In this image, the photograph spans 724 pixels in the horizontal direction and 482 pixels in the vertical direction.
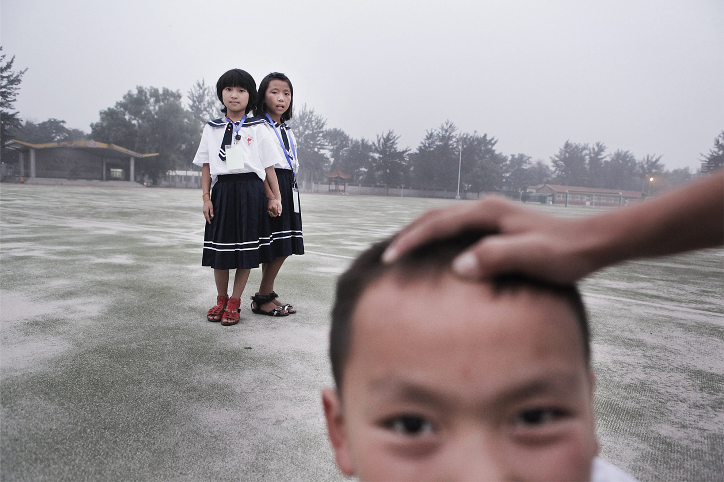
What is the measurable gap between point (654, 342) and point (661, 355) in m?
0.24

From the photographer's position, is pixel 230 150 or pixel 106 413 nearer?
pixel 106 413

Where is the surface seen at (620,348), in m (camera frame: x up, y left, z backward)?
(-0.56, -1.34, -2.47)

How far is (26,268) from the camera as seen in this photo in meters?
4.07

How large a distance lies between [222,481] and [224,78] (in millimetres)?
2318

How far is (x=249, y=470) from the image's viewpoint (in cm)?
133

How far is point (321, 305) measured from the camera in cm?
322

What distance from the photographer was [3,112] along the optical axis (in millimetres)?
39469

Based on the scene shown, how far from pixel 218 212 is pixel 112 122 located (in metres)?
48.1

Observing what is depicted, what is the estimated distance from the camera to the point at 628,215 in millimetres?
548

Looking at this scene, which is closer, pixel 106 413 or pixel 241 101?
pixel 106 413

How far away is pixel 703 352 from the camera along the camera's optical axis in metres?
2.45

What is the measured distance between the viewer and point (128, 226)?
8023mm

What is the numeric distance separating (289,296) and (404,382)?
2895 millimetres

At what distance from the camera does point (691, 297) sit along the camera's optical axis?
3.84 metres

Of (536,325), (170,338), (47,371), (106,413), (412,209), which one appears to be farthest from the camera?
(412,209)

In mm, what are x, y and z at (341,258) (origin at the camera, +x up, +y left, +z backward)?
(-196, 229, -5223)

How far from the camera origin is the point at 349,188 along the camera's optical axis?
5544cm

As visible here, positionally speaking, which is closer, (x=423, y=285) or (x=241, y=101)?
(x=423, y=285)

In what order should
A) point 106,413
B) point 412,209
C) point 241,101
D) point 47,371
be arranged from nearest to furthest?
point 106,413 → point 47,371 → point 241,101 → point 412,209

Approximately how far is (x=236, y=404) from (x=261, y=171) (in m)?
1.58

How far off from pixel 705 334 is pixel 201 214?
10568mm

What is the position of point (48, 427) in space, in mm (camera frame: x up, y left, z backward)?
(-593, 994, -1514)
